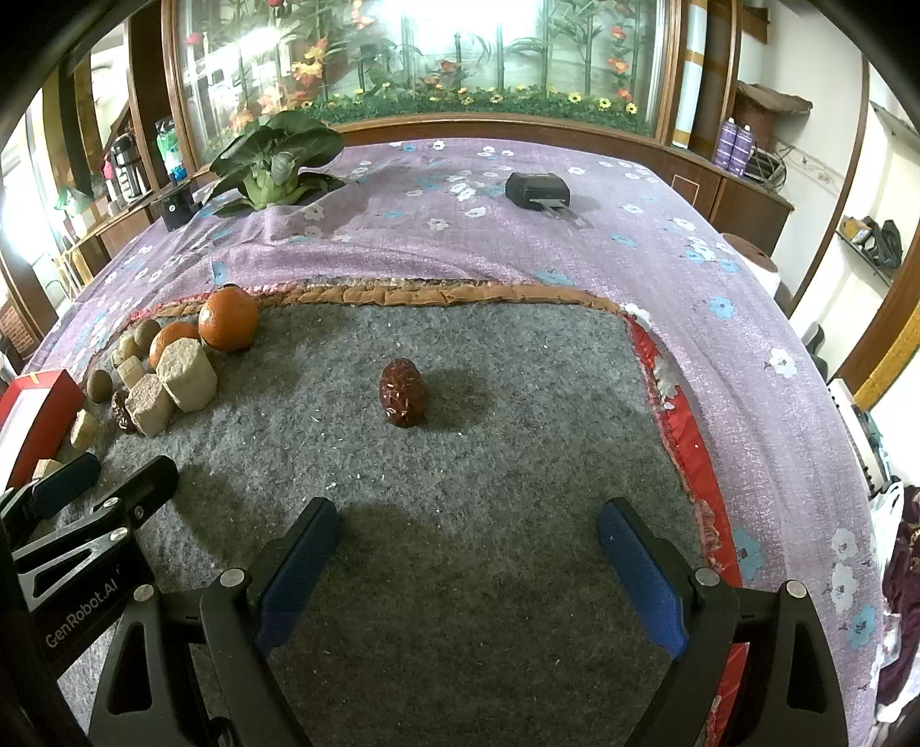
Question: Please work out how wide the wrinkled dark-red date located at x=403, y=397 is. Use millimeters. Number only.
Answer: 17

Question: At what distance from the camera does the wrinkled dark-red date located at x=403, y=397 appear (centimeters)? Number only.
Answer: 12.6

